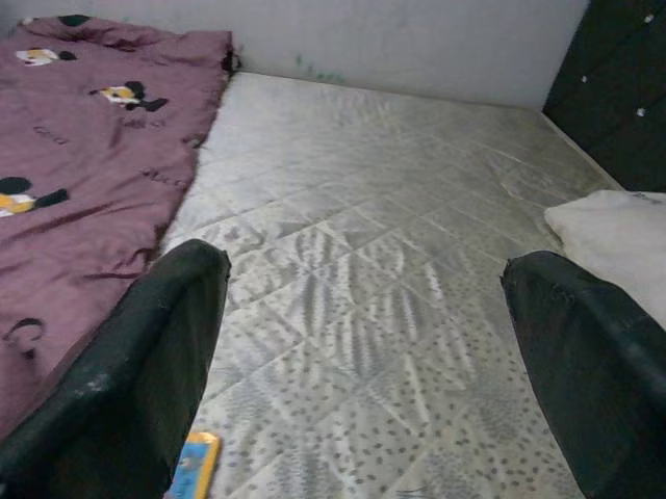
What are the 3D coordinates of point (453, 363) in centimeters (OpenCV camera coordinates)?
(16.3, 16.0, 57.8)

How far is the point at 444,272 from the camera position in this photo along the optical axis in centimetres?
72.7

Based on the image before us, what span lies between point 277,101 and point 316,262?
698 millimetres

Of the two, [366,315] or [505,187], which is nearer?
[366,315]

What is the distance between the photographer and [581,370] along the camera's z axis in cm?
7.3

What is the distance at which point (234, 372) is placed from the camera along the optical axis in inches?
20.60

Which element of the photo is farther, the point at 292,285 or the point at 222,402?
the point at 292,285

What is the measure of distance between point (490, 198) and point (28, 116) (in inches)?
40.54

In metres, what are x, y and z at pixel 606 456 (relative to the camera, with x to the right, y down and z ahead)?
(0.044, 0.034, 0.068)

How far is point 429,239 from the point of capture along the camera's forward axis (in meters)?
0.797

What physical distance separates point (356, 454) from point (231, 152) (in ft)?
2.309

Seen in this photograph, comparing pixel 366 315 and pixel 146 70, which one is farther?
pixel 146 70

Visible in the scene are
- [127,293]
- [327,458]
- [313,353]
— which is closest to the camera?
[127,293]

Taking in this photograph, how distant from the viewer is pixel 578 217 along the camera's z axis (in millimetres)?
803

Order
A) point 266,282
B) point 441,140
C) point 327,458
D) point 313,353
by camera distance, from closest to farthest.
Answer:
point 327,458 < point 313,353 < point 266,282 < point 441,140

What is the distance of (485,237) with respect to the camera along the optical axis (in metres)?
0.832

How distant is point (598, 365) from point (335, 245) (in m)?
0.677

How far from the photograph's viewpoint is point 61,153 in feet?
2.702

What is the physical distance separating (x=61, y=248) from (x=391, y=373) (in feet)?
1.633

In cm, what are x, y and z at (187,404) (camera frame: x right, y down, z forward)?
(-2.7, 3.0, 7.9)

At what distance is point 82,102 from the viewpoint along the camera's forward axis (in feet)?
3.256

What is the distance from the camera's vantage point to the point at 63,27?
1.241 m

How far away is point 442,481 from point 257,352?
0.262 metres
